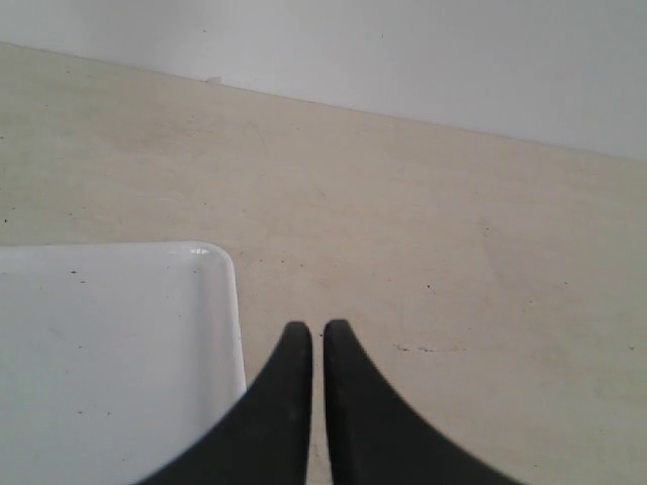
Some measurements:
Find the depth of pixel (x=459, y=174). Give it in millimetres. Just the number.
567

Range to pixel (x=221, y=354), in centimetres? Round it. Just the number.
32

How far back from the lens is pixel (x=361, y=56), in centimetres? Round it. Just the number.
64

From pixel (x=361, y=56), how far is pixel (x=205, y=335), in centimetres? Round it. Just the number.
44

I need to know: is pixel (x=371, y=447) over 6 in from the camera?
No.

